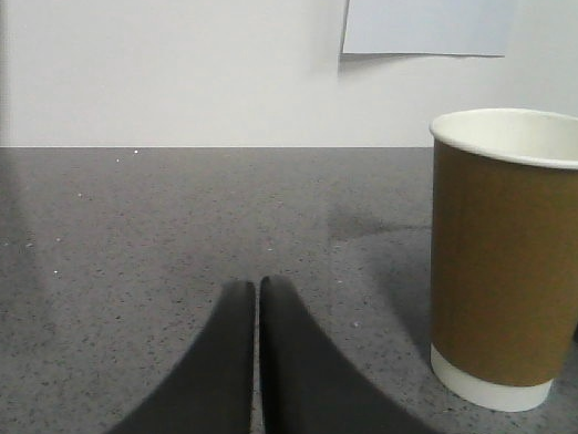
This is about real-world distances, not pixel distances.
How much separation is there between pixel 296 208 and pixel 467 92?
1.024 feet

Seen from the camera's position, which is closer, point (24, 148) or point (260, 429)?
point (260, 429)

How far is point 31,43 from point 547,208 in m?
0.56

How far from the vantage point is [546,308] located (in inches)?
9.78

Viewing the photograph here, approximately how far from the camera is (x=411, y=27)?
2.050ft

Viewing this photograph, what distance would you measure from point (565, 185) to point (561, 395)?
0.12m

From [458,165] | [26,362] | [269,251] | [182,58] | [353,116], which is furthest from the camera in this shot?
[353,116]

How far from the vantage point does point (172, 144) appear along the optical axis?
0.65 m

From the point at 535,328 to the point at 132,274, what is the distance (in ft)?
0.80

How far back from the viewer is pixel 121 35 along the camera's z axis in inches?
23.43

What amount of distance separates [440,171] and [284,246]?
0.19 meters

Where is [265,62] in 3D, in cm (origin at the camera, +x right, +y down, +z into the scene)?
(-2.7, -18.1, 62.9)

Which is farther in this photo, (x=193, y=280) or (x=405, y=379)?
(x=193, y=280)

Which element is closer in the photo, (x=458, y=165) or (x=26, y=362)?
(x=458, y=165)

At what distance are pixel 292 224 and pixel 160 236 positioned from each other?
11.1cm

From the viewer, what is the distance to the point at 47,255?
1.287ft

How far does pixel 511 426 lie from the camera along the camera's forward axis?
0.27 m

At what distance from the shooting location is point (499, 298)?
0.828ft

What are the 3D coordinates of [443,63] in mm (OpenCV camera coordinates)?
(183, -182, 654)

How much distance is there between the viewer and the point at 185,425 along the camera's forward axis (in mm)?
68

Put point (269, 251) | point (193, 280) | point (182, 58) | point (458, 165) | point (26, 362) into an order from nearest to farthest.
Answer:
1. point (458, 165)
2. point (26, 362)
3. point (193, 280)
4. point (269, 251)
5. point (182, 58)

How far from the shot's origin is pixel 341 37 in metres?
0.63

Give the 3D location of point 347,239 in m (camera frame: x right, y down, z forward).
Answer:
(0.046, 0.018, 0.440)
